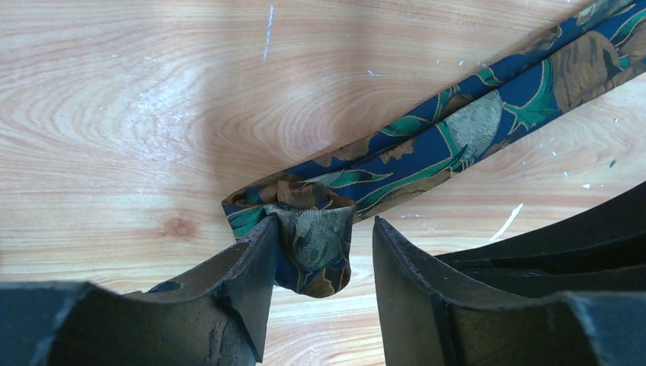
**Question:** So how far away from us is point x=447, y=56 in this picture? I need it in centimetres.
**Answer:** Point x=447, y=56 has a depth from the camera of 17.9 cm.

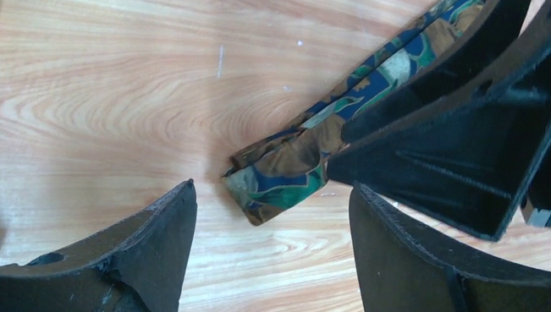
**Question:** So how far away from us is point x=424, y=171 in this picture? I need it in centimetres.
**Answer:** Point x=424, y=171 has a depth from the camera of 16.6 cm.

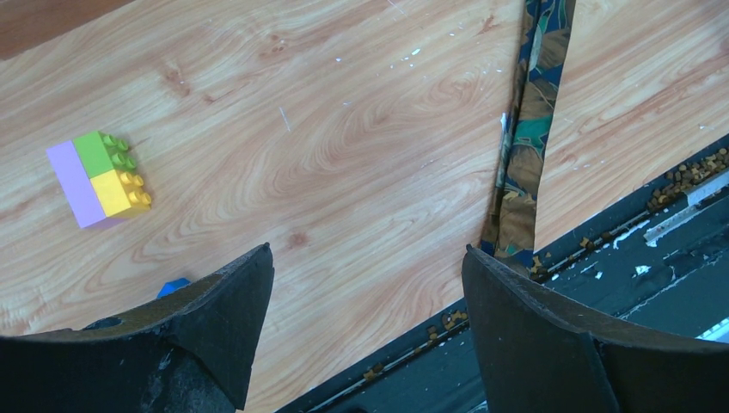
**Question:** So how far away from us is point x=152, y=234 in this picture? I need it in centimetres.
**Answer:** Point x=152, y=234 has a depth from the camera of 30.5 cm.

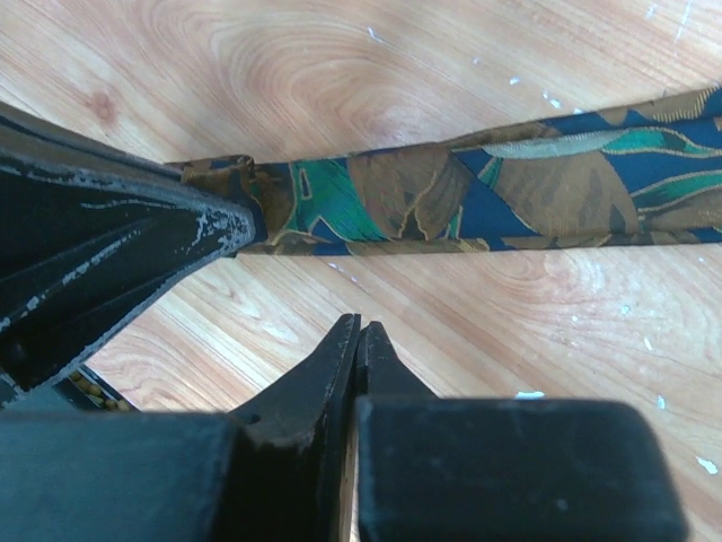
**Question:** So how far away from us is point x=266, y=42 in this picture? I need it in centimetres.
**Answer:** Point x=266, y=42 has a depth from the camera of 18.7 cm.

